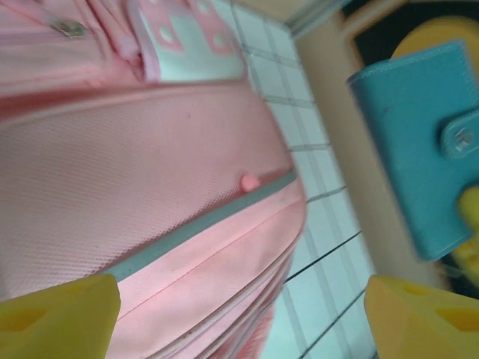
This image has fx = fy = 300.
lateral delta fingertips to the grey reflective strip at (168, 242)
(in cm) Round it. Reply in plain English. In the left-right direction, the grey reflective strip at (168, 242) is displaced from the claw by 4 centimetres left.
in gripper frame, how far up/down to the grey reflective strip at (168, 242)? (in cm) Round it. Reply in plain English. In the gripper's own frame, the vertical correction needed to align with the grey reflective strip at (168, 242) is 4 centimetres down.
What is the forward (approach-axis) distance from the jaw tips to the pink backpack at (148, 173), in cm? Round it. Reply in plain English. The remaining forward travel before the fingers are even with the pink backpack at (148, 173) is 9 centimetres.
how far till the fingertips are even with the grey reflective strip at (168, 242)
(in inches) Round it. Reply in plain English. The fingertips would draw even with the grey reflective strip at (168, 242) after a forward move of 3 inches.
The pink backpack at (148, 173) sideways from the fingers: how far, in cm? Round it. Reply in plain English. The left/right displacement of the pink backpack at (148, 173) relative to the tool tip is 6 centimetres left.
